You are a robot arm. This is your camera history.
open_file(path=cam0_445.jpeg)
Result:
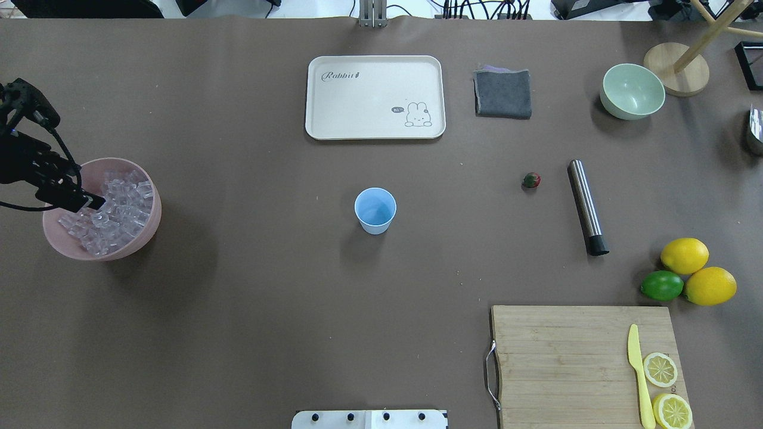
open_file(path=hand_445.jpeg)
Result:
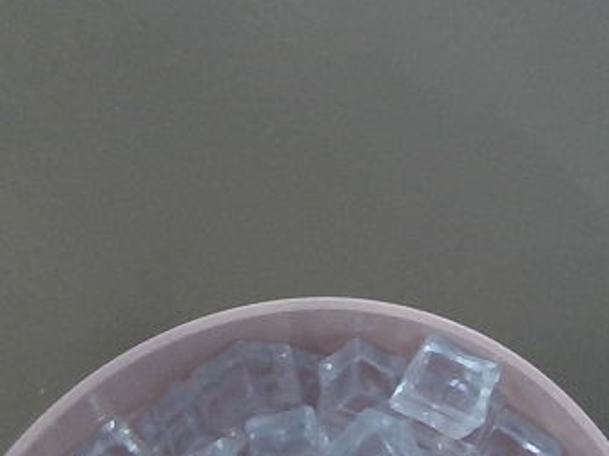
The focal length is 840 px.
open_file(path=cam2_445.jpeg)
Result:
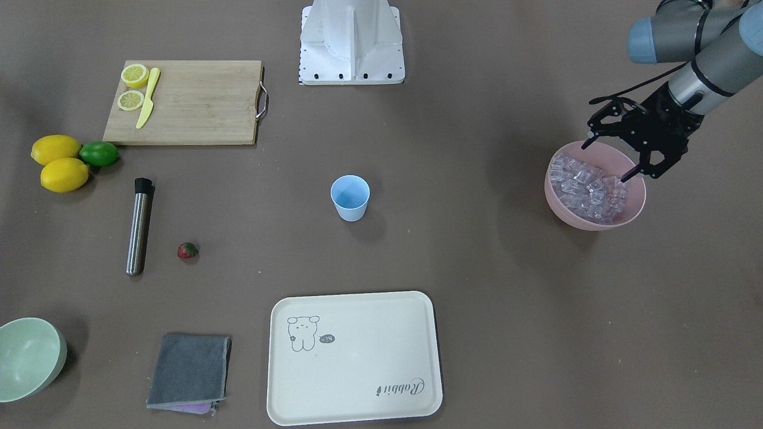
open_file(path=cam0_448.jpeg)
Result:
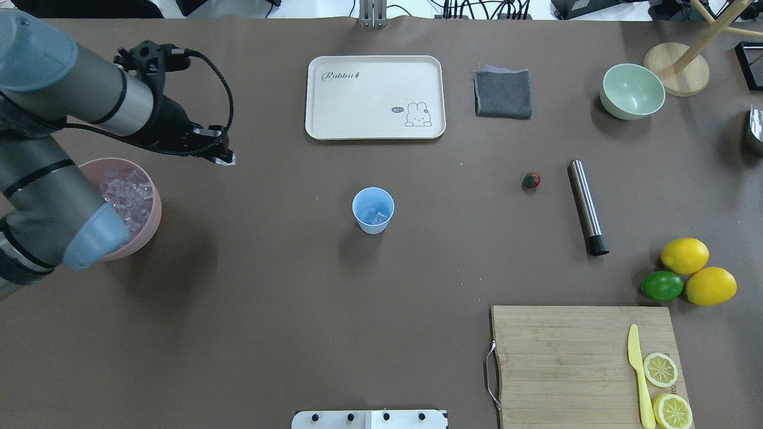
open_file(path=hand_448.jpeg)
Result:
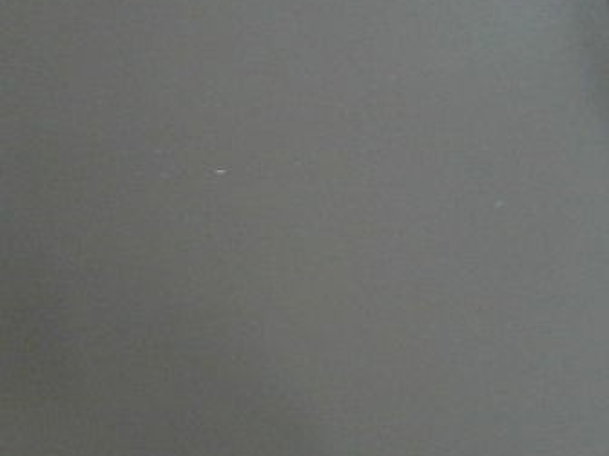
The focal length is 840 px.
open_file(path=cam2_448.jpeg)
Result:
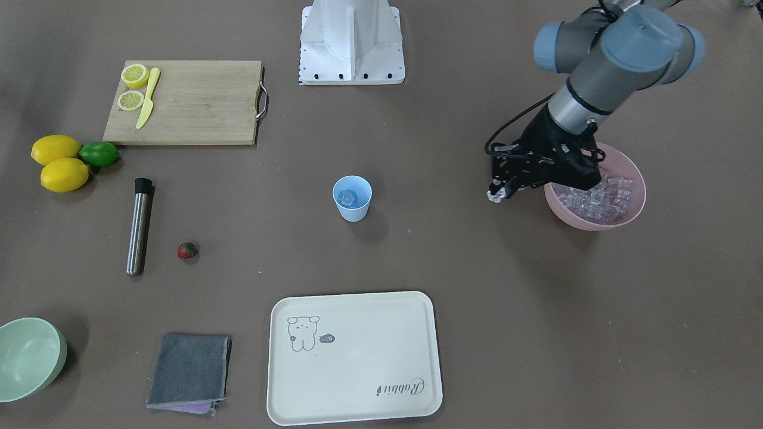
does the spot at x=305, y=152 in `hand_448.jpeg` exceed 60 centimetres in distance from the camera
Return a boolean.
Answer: False
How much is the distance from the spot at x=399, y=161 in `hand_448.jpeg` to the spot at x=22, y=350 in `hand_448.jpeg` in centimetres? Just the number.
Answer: 15.6
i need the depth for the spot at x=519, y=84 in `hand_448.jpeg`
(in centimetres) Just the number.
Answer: 35.0
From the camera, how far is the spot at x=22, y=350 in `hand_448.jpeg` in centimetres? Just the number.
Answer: 31.2
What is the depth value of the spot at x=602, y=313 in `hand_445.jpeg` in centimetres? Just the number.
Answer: 33.6
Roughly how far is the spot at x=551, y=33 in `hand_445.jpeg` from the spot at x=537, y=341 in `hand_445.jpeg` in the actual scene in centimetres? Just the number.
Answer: 13.5
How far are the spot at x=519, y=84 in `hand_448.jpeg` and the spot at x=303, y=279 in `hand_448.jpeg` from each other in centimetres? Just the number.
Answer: 12.4
